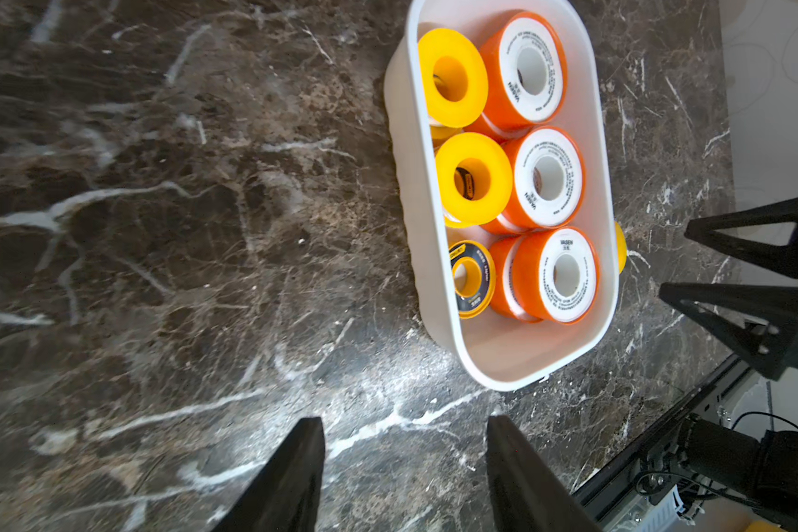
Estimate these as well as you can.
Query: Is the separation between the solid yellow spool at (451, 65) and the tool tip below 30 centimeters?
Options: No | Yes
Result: Yes
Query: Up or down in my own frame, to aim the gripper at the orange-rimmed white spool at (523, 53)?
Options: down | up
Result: up
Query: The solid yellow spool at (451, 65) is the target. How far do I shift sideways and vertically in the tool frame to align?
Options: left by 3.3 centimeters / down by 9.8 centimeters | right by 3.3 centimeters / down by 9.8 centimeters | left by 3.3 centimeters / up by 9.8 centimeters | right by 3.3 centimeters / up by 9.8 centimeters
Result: right by 3.3 centimeters / up by 9.8 centimeters
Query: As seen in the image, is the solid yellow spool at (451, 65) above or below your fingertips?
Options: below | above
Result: above
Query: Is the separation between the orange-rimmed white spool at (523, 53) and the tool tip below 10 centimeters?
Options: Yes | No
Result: No
